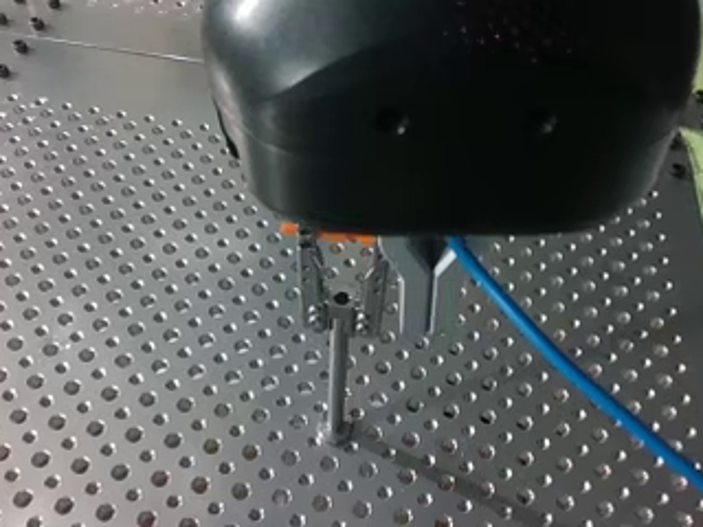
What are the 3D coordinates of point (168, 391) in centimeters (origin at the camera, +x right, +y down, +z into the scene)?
(-9.8, 6.9, 35.9)

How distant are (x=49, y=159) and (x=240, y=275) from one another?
166mm

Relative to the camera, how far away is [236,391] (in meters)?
0.361

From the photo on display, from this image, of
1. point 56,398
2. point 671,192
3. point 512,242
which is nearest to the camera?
point 56,398

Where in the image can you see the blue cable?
[565,361]

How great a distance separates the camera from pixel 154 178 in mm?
452

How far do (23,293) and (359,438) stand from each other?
0.212m

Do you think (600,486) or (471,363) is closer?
(600,486)

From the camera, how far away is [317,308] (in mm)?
254

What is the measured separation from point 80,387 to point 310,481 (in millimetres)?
134

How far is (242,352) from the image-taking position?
0.375m

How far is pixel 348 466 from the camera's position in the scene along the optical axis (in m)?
0.337

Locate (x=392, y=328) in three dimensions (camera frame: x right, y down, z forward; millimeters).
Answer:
(24, 38, 388)

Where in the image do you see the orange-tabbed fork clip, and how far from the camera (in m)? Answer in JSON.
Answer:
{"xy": [313, 286], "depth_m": 0.244}

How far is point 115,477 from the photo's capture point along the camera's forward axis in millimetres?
335

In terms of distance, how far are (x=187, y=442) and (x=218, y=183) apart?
18.1cm

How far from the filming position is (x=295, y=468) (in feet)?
1.102

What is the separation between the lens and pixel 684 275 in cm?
42.1

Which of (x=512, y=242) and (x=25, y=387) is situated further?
(x=512, y=242)
